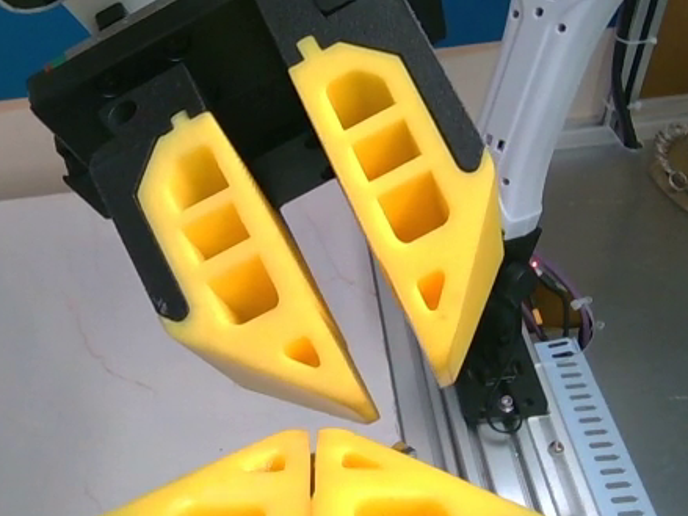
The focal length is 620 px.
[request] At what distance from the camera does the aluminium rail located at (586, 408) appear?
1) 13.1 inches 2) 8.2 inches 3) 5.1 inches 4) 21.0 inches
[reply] 4
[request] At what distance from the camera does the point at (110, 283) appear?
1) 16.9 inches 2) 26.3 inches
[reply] 2
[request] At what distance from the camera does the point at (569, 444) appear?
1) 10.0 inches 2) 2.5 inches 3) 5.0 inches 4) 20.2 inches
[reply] 4
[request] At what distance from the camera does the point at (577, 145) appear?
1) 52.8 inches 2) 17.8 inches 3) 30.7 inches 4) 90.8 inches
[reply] 3
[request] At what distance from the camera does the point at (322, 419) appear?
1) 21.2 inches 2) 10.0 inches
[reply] 1
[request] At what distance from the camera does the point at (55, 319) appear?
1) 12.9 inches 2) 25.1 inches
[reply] 2
